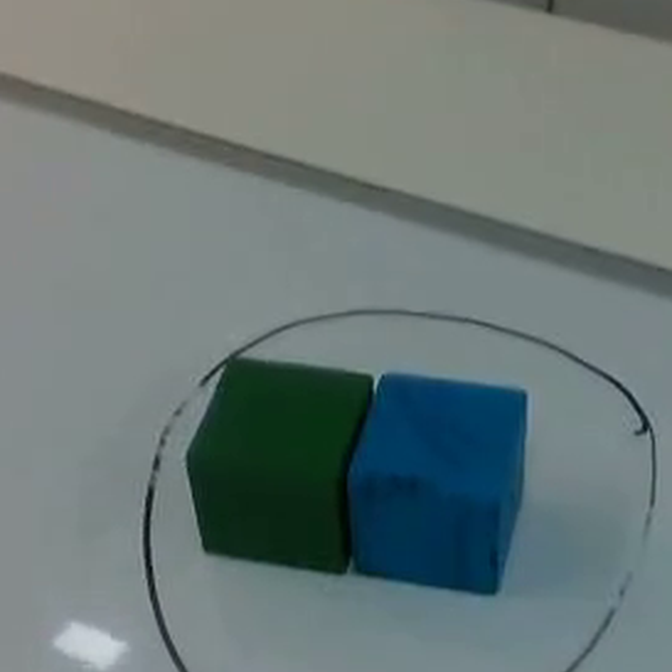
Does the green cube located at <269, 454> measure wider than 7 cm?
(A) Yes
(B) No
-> (B)
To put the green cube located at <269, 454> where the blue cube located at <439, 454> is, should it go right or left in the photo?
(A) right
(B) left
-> (A)
